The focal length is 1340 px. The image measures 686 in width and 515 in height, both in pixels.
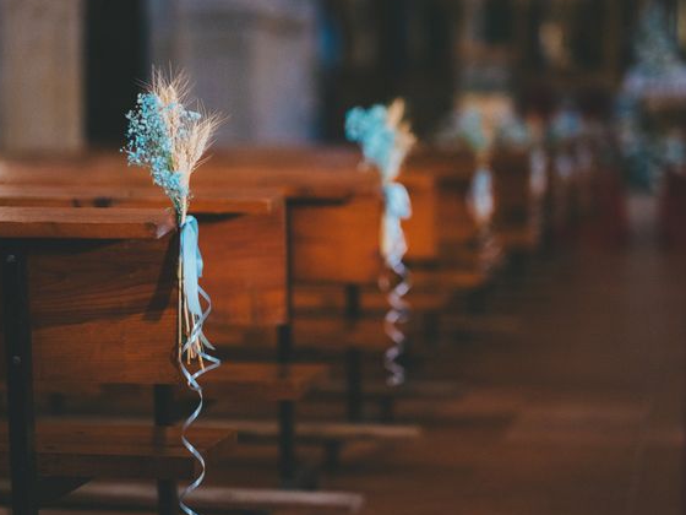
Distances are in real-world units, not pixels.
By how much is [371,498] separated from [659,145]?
1079cm

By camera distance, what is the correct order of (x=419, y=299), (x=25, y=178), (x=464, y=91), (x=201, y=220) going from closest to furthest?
(x=201, y=220) < (x=25, y=178) < (x=419, y=299) < (x=464, y=91)

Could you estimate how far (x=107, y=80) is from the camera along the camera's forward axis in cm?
1347

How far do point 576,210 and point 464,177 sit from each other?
551cm

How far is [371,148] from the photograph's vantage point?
427 cm

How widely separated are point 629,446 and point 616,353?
1780mm

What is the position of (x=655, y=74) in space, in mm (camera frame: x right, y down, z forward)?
(4173, -2442, 17833)

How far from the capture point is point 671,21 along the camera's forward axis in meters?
19.1

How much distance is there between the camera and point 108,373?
2.65m

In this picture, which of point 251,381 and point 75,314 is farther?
point 251,381

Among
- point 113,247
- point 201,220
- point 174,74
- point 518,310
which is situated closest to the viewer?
point 113,247

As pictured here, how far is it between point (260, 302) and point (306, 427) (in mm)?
906

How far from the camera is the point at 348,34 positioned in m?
17.5

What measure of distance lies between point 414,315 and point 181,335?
356 cm

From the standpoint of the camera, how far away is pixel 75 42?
7183 millimetres

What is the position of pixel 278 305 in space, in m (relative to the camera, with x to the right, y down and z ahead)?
(-0.16, 0.12, 3.27)

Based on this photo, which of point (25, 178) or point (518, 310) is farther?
point (518, 310)

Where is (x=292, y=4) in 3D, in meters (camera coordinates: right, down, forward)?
(-0.57, -2.81, 14.91)

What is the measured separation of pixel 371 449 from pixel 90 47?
956cm

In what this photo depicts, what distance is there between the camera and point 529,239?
781 cm

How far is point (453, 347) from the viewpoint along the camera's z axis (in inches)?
250

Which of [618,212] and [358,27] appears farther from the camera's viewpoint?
[358,27]

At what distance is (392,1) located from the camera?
17.8m
